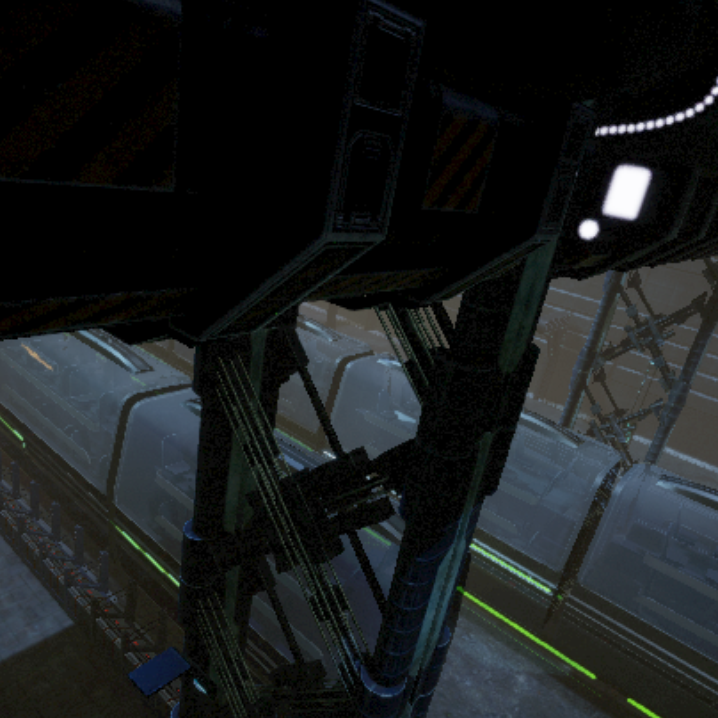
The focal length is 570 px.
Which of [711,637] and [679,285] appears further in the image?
[679,285]

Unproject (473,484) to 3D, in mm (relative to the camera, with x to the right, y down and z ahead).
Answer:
(916, 1019, 4515)

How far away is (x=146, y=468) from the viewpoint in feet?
45.4

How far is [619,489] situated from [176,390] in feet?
35.9

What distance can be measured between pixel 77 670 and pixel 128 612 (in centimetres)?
148

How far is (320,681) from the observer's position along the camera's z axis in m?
6.81

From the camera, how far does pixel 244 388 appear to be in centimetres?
545

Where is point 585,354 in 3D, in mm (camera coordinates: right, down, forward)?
(6579, -68, 16600)

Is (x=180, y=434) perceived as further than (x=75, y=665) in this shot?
Yes

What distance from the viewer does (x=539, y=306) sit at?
4.19m

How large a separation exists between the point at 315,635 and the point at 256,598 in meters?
1.81

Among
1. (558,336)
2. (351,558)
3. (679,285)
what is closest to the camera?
(351,558)

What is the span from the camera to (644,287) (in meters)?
28.1

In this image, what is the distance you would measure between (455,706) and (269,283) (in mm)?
15004

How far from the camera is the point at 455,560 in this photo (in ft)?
15.6

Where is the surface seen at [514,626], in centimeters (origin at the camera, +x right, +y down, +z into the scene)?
(448, 776, 1605)

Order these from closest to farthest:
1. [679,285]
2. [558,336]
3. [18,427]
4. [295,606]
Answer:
[295,606] < [18,427] < [679,285] < [558,336]

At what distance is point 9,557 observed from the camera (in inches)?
555

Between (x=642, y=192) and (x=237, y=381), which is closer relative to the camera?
(x=642, y=192)

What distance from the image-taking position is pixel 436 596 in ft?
15.4

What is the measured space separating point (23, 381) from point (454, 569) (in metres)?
18.9

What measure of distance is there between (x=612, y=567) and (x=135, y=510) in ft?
42.3

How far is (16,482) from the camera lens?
1592cm
